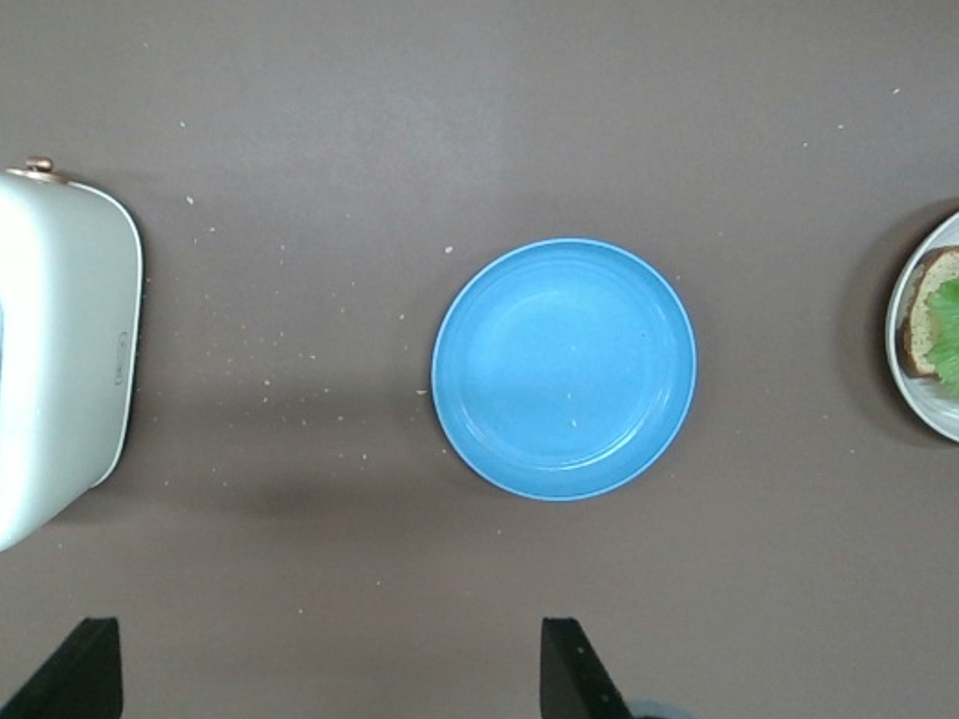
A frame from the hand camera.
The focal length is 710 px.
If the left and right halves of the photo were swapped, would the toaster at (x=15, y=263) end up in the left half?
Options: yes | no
no

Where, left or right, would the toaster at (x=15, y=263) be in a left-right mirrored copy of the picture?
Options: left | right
right

